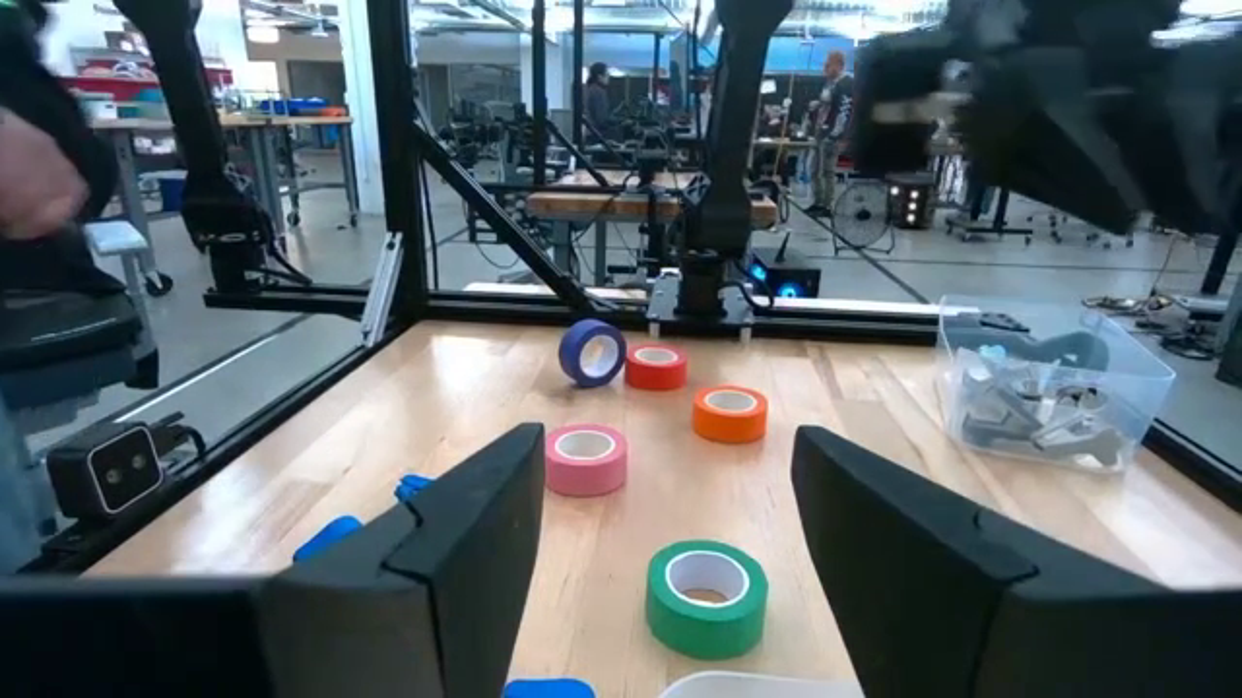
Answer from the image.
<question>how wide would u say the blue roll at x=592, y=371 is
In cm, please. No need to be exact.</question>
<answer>6 cm.</answer>
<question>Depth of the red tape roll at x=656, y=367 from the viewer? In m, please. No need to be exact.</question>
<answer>0.59 m.</answer>
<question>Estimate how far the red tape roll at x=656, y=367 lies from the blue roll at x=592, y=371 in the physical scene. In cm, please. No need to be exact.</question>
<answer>6 cm.</answer>
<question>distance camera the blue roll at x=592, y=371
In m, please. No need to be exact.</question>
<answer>0.60 m.</answer>
